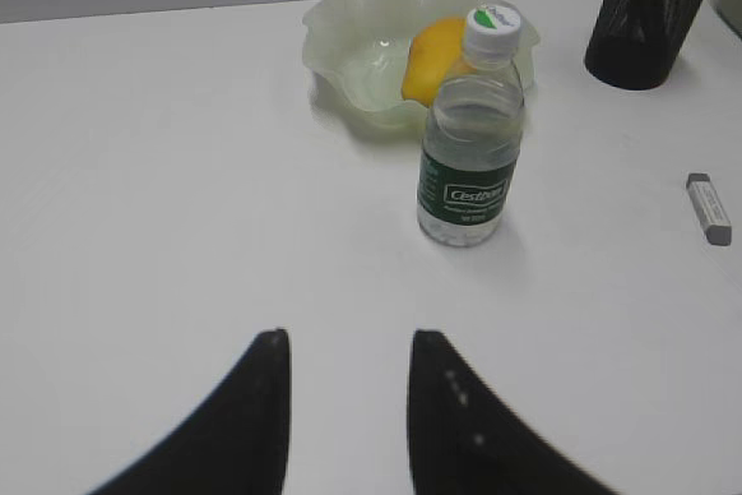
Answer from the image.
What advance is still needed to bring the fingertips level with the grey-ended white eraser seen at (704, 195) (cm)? Around 34.7 centimetres.
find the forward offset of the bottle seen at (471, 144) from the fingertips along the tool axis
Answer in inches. Around 10.8 inches.
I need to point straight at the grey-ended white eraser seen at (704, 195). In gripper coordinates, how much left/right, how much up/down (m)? Right 0.272 metres, down 0.085 metres.
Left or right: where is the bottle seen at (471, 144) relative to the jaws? Right.
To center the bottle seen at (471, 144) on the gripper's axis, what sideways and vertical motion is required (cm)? Right 8.0 centimetres, down 2.6 centimetres.
